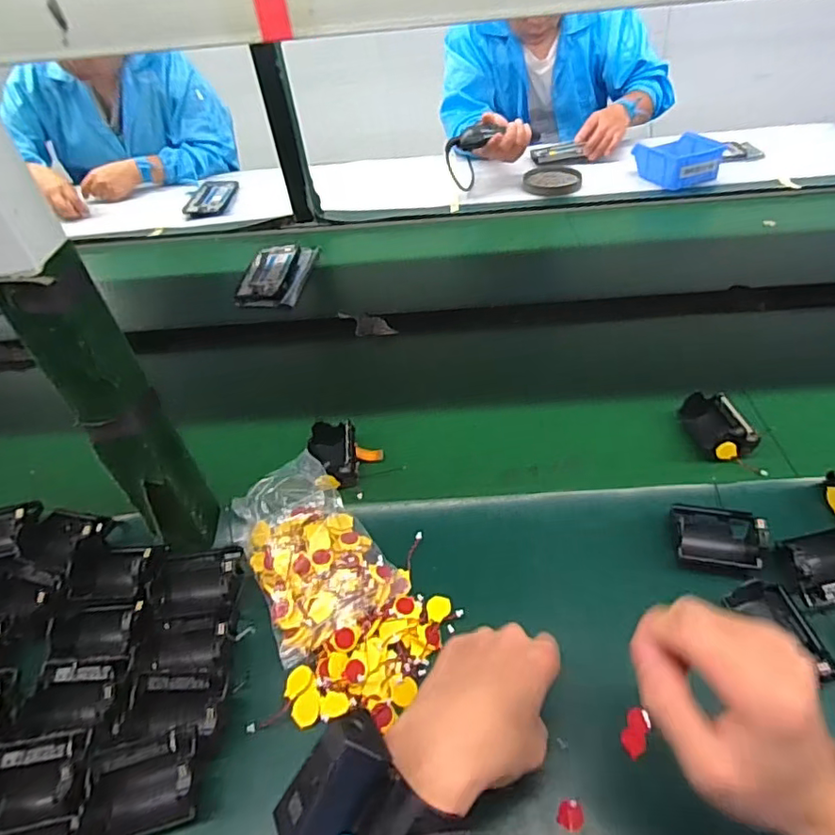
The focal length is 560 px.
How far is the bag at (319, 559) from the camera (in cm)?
49.9
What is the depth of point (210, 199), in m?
1.192
